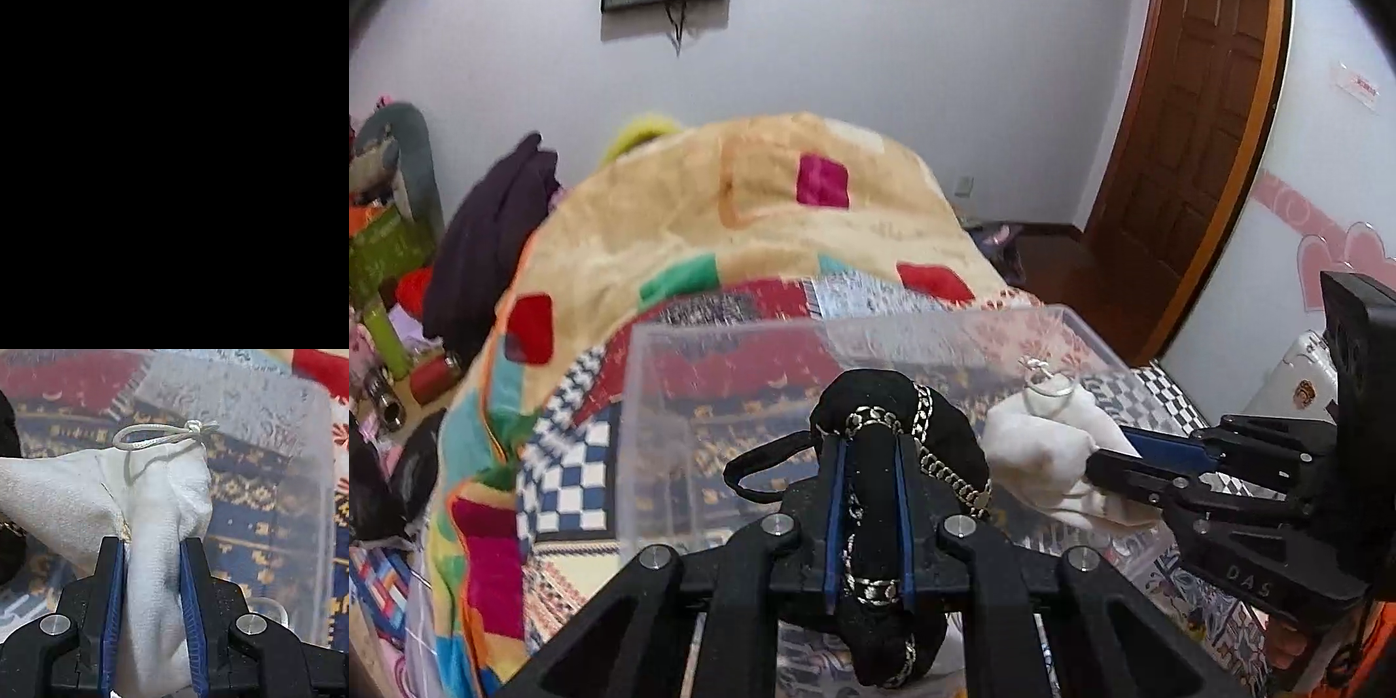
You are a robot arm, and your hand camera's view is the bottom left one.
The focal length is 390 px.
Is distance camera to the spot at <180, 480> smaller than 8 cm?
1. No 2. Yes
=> 1
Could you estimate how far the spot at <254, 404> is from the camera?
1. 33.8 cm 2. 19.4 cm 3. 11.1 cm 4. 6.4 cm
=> 2
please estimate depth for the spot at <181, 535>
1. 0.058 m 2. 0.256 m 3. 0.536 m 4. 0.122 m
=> 4
